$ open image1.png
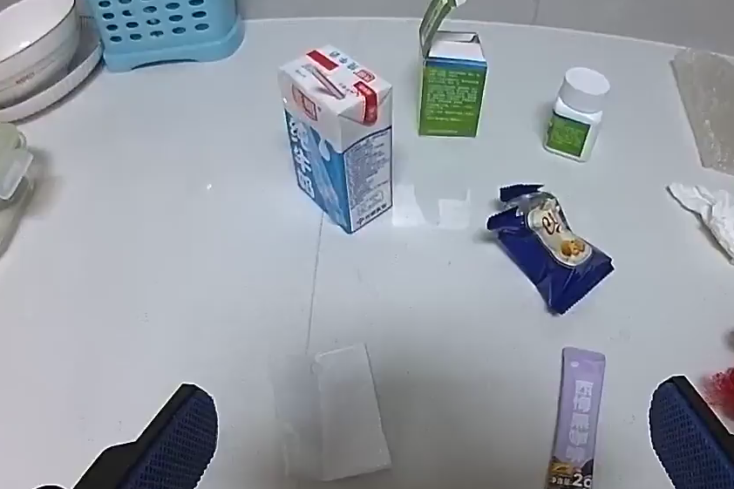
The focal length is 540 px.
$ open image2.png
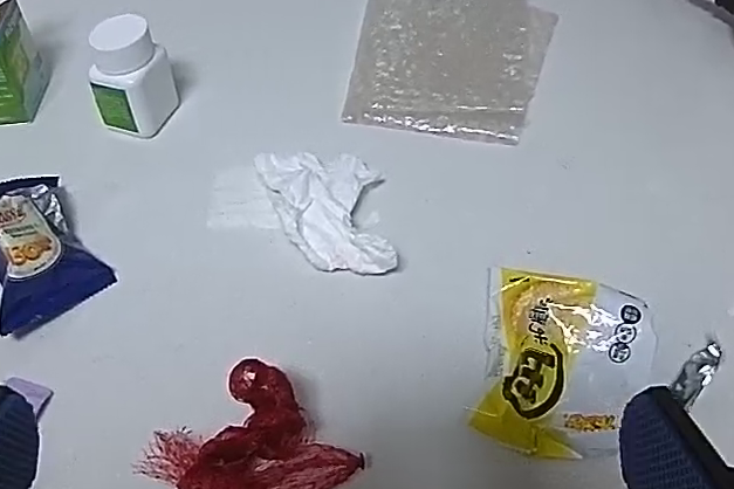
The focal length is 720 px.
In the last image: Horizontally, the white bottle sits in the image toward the left.
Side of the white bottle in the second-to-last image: right.
